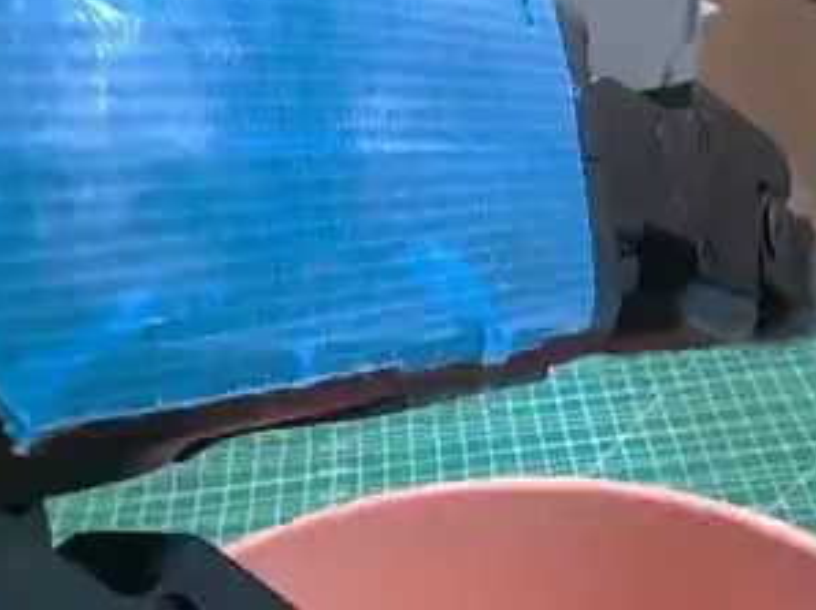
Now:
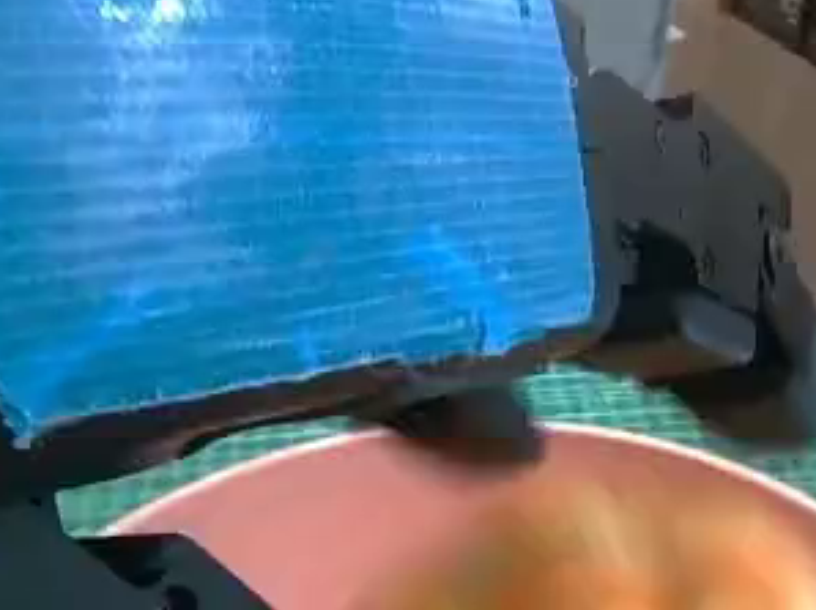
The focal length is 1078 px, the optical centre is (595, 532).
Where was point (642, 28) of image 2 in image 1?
[671, 7]
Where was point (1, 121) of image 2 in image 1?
on the gripper
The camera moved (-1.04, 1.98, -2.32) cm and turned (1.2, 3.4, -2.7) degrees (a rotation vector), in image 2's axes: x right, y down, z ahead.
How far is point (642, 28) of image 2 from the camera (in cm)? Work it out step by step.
Match in image 1: (671, 7)
Lens distortion: small
Corrected for the turn = (671, 7) rotated by (-1.2, -3.4, 2.7) degrees = (630, 39)
Parallax in x = 630 - 642 = -12 px
Pixels from centre = 630 - 595 = 35 px
Depth = (focal length * move right - pixels from centre * move ahead) / parallax = (1078 * (-1.04) - 35 * (-2.32)) / (-12) = (-1121.12 - (-81.2)) / (-12) = -1039.92 / (-12) = 86.7 cm
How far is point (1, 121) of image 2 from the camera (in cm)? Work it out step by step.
Match in image 1: it moves with the camera, so can't triangulate
Estimated depth: about 5.4 cm
